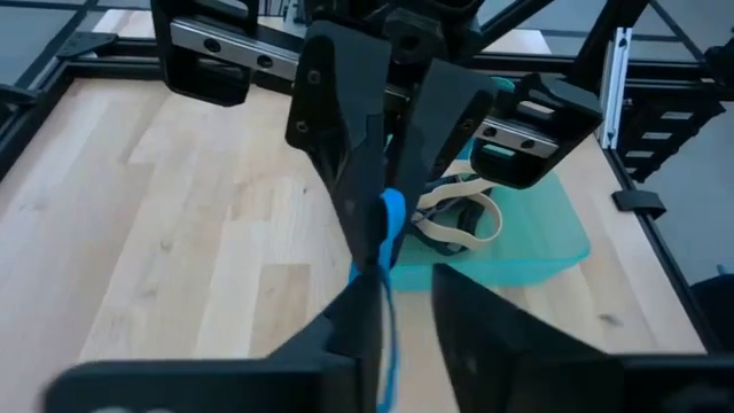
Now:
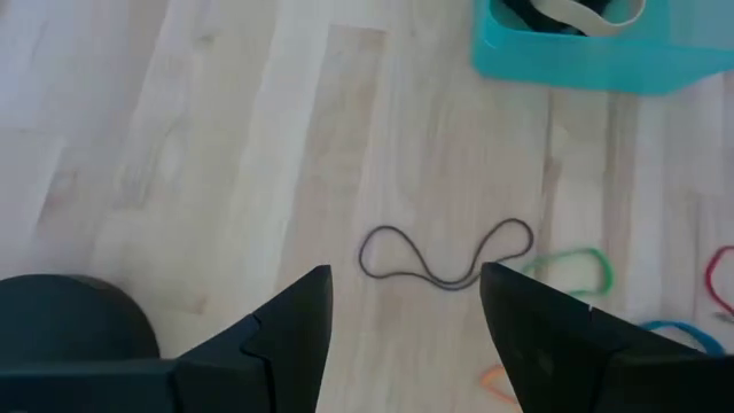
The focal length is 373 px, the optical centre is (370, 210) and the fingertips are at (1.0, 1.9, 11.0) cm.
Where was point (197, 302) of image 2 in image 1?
out of view
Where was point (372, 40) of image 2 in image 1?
[298, 274]
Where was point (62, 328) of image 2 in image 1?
out of view
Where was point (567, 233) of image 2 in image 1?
out of view
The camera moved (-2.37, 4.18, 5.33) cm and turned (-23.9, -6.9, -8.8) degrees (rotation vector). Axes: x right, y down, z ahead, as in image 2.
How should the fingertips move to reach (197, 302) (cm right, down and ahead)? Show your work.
In image 1: out of view, so can't triangulate
Depth by eye ≈ 26.5 cm
Right of the camera = (x - centre x) × depth / focal length = (197 - 370) × 26.5 / 373 = -12.3 cm
Down from the camera = (y - centre y) × depth / focal length = (302 - 210) × 26.5 / 373 = 6.5 cm
Offset = (right, down, depth) - fingertips = (-12.3, 6.5, 26.5) - (1.0, 1.9, 11.0) = (-13.3, 4.6, 15.5) cm
Would the fingertips close on that exact spot? no
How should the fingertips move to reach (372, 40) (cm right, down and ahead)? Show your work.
In image 1: (298, 274)
Lens distortion: small
Corrected for the turn = (298, 274) rotated by (23.9, 6.9, 8.8) degrees = (346, 108)
Disparity in y = 108 - 40 = 68 px
Pixels from centre = 108 - 210 = -102 px
Depth = (focal length × move down - pixels from centre × move ahead) / disparity = (373 × 4.18 - (-102) × 5.33) / 68 = (1559.14 - (-543.66)) / 68 = 2102.8 / 68 = 30.9 cm
Right of the camera = (x - centre x) × depth / focal length = (372 - 370) × 30.9 / 373 = 0.2 cm
Down from the camera = (y - centre y) × depth / focal length = (40 - 210) × 30.9 / 373 = -14.1 cm
Offset = (right, down, depth) - fingertips = (0.2, -14.1, 30.9) - (1.0, 1.9, 11.0) = (-0.8, -16.0, 19.9) cm
Would the fingertips close on that exact spot? no
